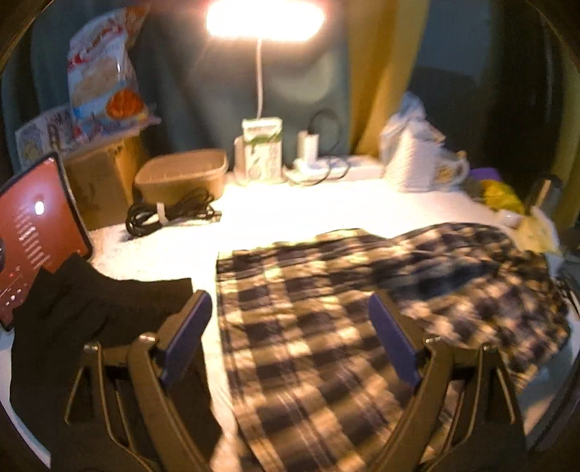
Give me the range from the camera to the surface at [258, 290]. Maybe 218 millimeters.
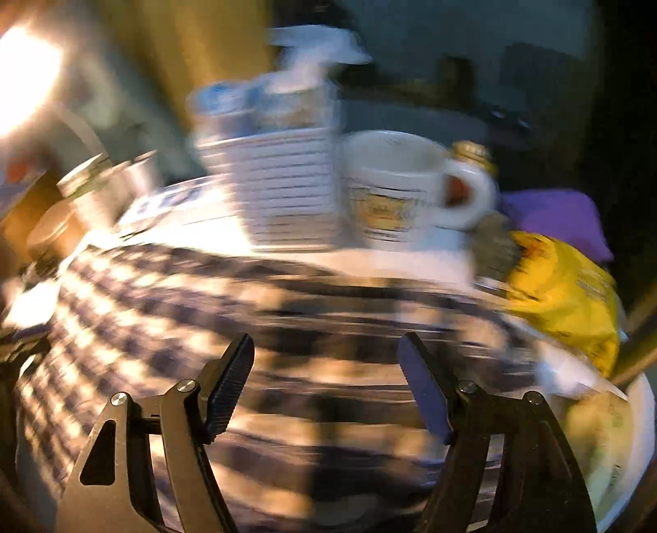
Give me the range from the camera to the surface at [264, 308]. Maybe 178 millimeters.
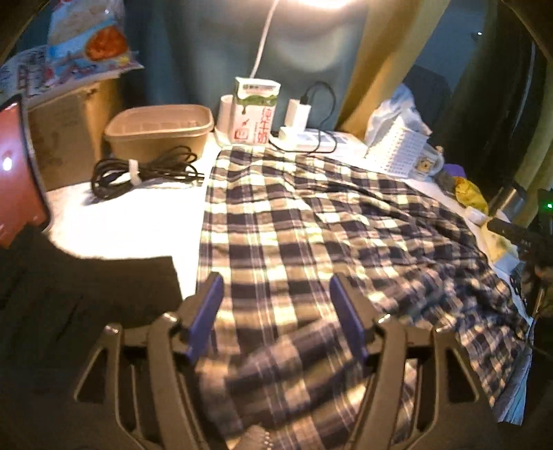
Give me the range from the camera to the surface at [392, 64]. Maybe 268 millimeters.
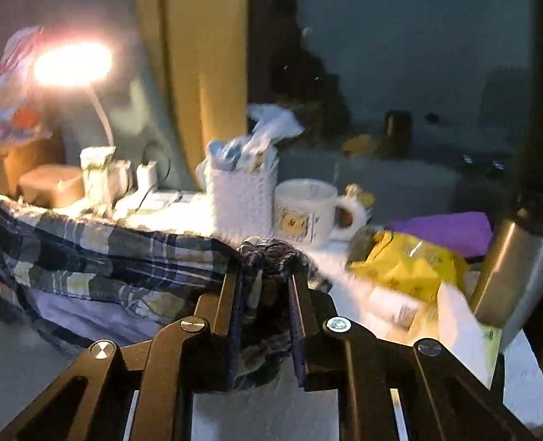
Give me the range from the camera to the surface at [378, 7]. Maybe 466 millimeters.
